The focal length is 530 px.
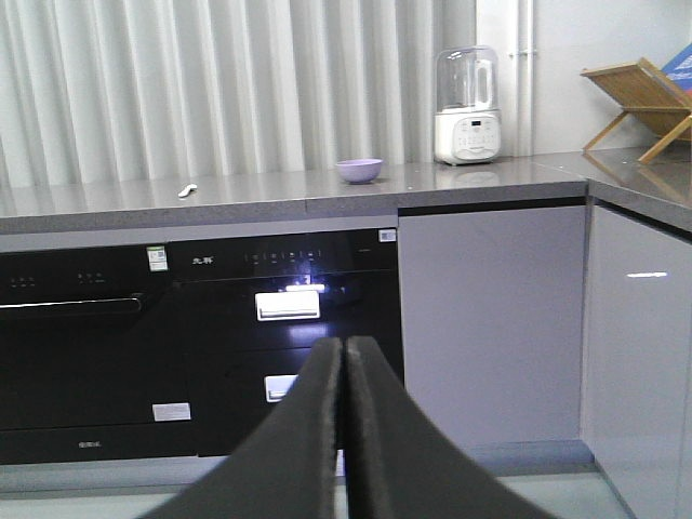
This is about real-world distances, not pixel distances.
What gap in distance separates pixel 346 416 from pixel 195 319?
4.470 ft

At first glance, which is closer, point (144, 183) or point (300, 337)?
point (300, 337)

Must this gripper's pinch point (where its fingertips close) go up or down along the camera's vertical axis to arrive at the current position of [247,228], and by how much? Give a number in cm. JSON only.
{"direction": "up", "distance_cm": 6.5}

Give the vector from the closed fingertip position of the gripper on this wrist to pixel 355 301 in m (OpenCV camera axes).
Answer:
(0.022, 0.120, 1.258)

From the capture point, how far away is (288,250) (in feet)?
4.415

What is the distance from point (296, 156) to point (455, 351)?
904 millimetres

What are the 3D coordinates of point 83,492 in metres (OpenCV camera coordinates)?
(-0.749, 0.713, 1.546)

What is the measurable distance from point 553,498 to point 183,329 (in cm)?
105.1

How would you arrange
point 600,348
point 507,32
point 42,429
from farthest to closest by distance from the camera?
point 507,32
point 42,429
point 600,348

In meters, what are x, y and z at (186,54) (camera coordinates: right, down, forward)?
(-0.544, -0.641, 1.840)

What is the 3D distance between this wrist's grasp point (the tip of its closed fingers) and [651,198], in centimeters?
106.9

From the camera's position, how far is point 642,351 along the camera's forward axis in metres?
1.097

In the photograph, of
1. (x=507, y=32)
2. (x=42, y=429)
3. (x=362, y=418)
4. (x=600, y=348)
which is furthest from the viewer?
(x=507, y=32)

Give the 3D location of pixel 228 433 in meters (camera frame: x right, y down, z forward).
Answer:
(-0.324, 0.524, 1.487)

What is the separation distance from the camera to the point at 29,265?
1361 mm

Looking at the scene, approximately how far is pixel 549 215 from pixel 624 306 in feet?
0.877

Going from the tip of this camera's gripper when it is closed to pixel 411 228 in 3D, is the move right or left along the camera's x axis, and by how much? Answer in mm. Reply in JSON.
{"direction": "right", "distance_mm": 160}

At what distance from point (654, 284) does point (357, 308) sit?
0.665 meters

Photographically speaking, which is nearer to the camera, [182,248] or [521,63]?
[182,248]

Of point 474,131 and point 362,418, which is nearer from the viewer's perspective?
point 362,418

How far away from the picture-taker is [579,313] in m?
1.368

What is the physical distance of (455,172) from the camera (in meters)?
1.569

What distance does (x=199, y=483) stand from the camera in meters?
0.065

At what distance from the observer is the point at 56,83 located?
1.921 m

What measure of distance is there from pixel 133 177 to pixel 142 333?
0.771 m

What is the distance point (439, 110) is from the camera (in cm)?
182.1

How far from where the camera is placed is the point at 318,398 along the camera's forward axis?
0.292 feet
